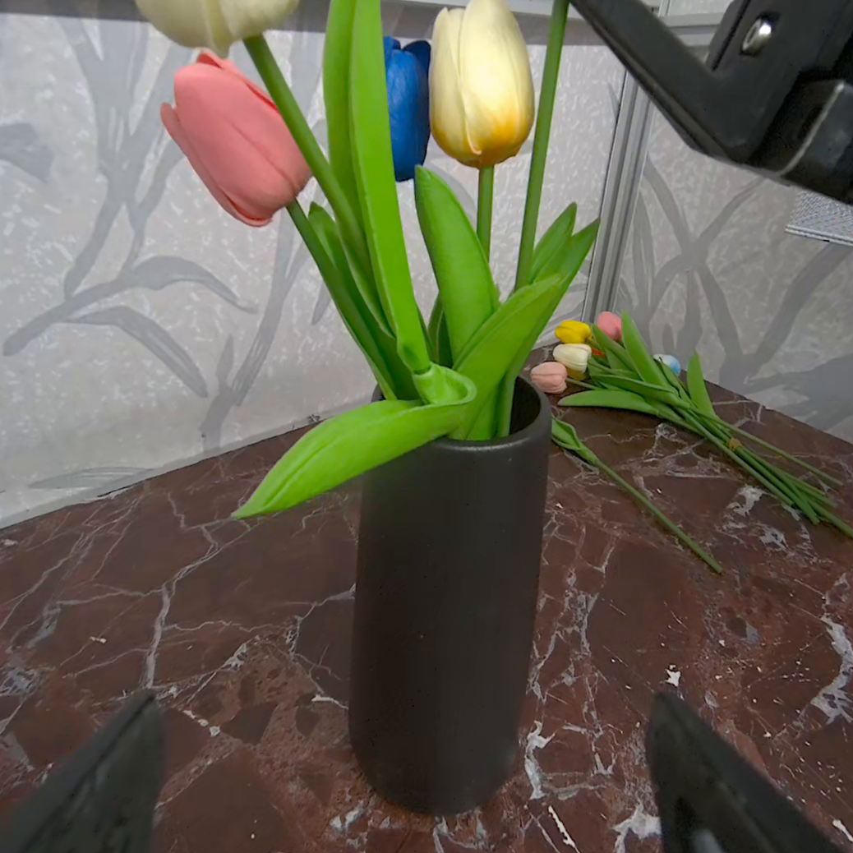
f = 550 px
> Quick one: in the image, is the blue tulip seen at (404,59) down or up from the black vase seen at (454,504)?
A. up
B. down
A. up
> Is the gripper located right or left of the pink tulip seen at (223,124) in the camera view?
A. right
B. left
A. right
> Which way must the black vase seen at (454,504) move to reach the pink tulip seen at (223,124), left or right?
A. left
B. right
A. left
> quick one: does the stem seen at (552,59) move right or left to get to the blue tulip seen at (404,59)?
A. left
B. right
A. left
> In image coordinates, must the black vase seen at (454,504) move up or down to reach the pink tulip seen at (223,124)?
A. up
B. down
A. up
